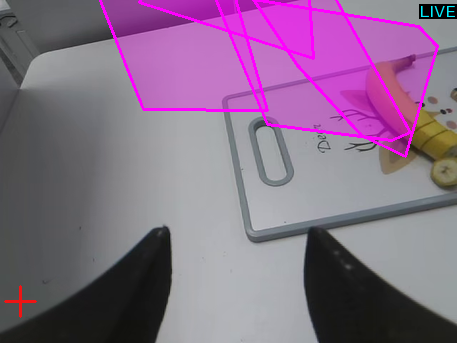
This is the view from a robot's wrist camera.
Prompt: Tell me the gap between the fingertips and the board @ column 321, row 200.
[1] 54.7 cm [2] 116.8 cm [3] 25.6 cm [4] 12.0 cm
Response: [3]

